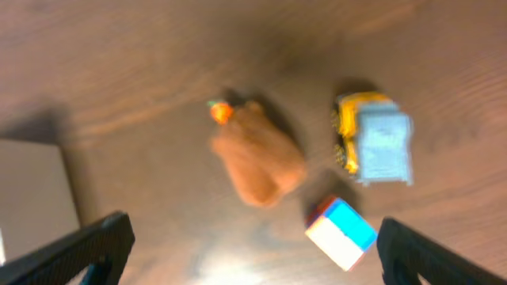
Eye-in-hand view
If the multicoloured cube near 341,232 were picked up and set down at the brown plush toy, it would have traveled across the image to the left.
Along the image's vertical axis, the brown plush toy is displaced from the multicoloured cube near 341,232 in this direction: up.
